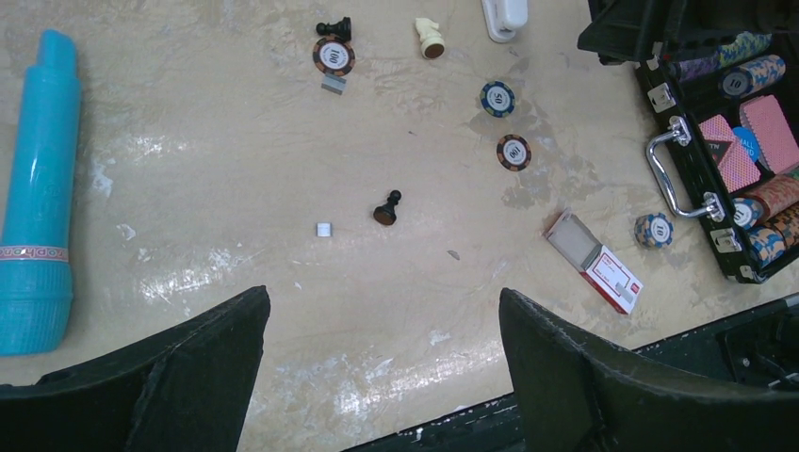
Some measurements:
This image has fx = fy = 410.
[request] Find the left/right offset of the small grey block at pixel <334, 84> relative to the tips of the gripper. Give it in centimeters.
[reply] Left by 5.8 centimeters
[request] Would you say the black pawn at pixel <383, 214> is less than 50 centimeters from the gripper's fingertips?
[reply] Yes
[request] Along the line the hand is pointing, how far ahead of the fingertips does the small grey block at pixel <334, 84> lie in centimeters?
[reply] 27.0 centimeters
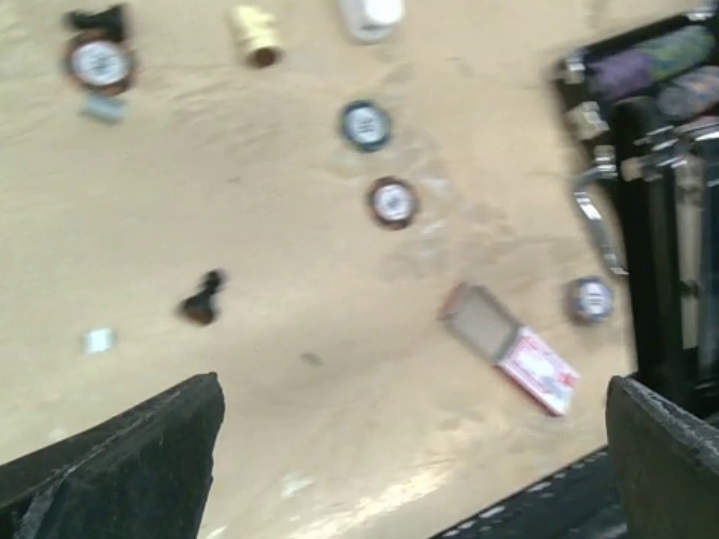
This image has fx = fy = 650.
[request] Find the left/right offset of the black pawn at pixel <200, 305> relative to the tips of the gripper. Give it in centimeters.
[reply] Left by 13.7 centimeters
[request] Along the line the hand is pointing, how far ahead of the fingertips does the black pawn at pixel <200, 305> lie in centimeters?
[reply] 16.2 centimeters
